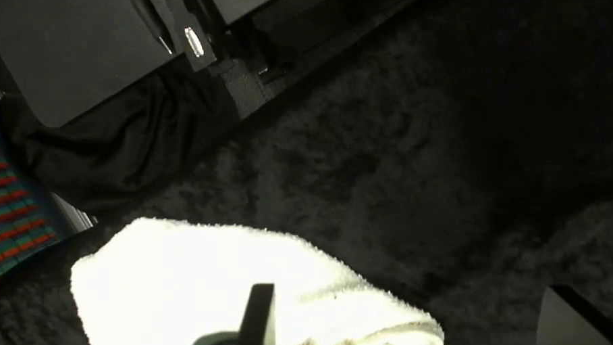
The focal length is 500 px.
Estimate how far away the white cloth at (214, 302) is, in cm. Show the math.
Real size ≈ 24.7 cm
Edges: (71, 279), (443, 339)
Size in the image = sqrt((443 - 71)^2 + (339 - 279)^2) = 377 px
Depth = focal length * real size / size in the image = 500 * 24.7 / 377 = 32.8 cm
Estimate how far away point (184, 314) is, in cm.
32.5
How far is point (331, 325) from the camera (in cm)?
29.7
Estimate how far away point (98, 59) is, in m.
0.406
